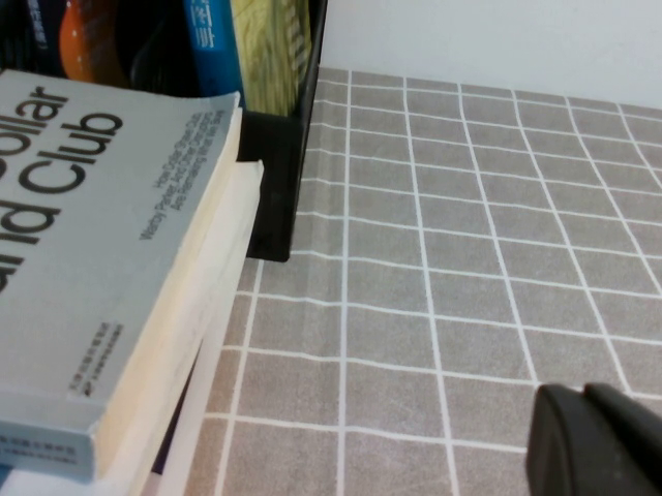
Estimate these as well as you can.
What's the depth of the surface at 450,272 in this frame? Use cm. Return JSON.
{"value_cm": 38.1}
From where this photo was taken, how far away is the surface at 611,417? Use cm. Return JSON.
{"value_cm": 9.9}
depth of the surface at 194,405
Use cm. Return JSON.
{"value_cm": 23.1}
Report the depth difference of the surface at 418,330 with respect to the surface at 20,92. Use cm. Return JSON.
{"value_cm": 6.1}
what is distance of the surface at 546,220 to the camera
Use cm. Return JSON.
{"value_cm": 43.7}
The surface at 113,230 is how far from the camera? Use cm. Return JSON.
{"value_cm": 21.7}
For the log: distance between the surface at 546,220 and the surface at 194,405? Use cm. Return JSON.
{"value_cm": 29.8}
